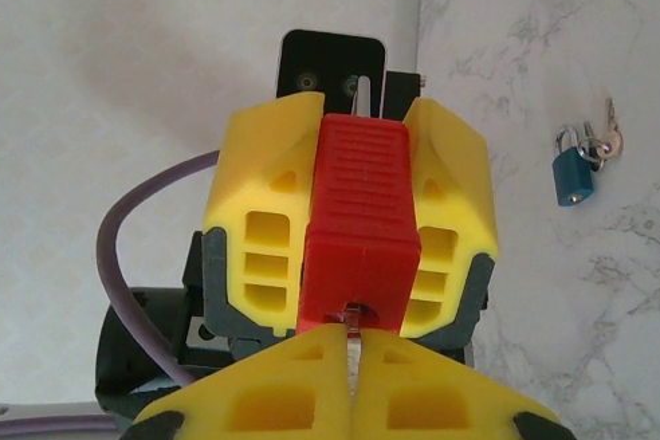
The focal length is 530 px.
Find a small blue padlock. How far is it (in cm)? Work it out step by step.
Position in the image: (572, 173)
Edge pixels: (553, 168), (588, 162)
Size in pixels = √((588 - 553)² + (168 - 162)²) = 36 px
Real size ≈ 1.9 cm
Distance = focal length × real size / size in pixels = 530 × 1.9 / 36 = 28.0 cm
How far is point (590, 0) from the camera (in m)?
0.28
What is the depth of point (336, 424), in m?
0.06
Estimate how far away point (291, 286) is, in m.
0.13
